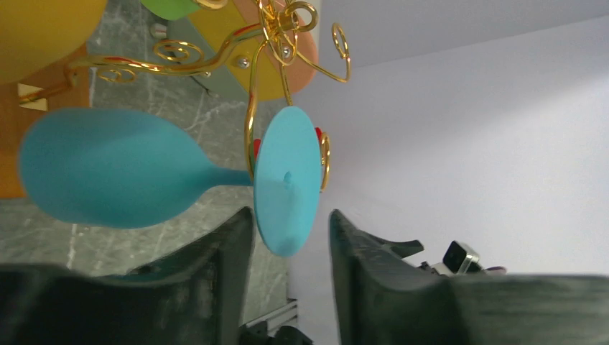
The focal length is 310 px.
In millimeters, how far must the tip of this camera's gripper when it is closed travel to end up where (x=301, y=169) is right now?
24

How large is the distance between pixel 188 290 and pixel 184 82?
1.906ft

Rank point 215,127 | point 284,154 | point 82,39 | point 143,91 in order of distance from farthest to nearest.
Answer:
point 215,127, point 143,91, point 82,39, point 284,154

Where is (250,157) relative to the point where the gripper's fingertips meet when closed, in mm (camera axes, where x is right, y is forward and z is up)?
(-16, -18, 25)

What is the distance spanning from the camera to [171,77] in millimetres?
541

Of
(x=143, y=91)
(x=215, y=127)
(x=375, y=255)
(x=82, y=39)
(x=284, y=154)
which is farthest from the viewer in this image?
(x=215, y=127)

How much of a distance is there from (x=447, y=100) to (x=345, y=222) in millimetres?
864

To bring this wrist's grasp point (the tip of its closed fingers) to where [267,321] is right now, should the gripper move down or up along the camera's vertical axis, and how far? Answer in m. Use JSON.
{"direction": "down", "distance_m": 0.350}

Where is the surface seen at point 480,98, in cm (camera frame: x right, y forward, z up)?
(47.5, 82.8, 20.5)

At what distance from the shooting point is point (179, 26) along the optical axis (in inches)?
18.37

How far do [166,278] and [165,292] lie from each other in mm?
17

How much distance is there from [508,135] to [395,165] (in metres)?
0.29

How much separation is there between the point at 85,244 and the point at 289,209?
360mm

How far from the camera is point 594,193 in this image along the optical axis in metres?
0.71

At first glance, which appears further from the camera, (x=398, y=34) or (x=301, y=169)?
(x=398, y=34)

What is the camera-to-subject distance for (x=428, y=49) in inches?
34.57

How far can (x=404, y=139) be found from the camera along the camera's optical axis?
88.7 centimetres

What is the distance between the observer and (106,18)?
1.425ft

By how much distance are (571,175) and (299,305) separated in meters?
0.78

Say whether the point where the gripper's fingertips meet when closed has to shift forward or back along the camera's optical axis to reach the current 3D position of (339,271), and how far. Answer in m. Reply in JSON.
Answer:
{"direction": "back", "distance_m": 0.055}

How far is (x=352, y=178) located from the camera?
92.5 cm

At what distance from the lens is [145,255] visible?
463mm

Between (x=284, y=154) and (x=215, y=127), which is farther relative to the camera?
(x=215, y=127)

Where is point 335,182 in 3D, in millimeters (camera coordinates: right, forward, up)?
(97, 943, -26)

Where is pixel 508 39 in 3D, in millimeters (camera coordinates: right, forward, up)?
(549, 823, 361)

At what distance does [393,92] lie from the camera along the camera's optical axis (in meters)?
0.92

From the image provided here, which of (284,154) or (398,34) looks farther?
(398,34)
